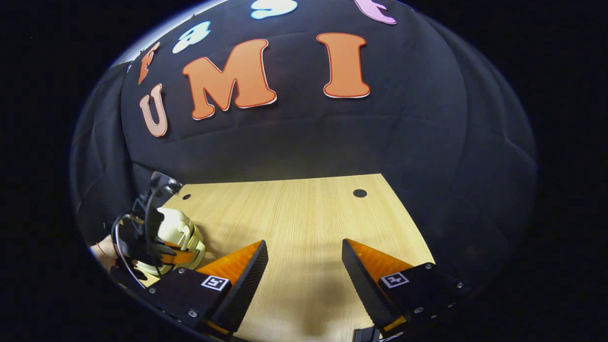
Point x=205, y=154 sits sixty-two centimetres from the camera.
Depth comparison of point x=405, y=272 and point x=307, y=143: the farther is point x=307, y=143.
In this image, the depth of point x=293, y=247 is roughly thirty-eight centimetres.
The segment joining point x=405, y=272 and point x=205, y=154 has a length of seventy-seven centimetres.
